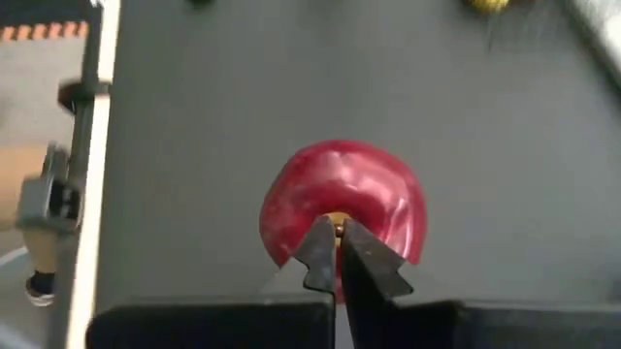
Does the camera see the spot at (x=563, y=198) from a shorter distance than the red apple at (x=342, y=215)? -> no
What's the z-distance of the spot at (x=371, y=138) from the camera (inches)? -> 15.4 in
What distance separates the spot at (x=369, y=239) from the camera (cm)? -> 8.6 cm
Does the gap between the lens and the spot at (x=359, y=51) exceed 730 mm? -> no
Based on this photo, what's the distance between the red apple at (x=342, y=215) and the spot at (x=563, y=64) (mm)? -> 549 mm
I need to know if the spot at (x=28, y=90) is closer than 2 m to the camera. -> yes
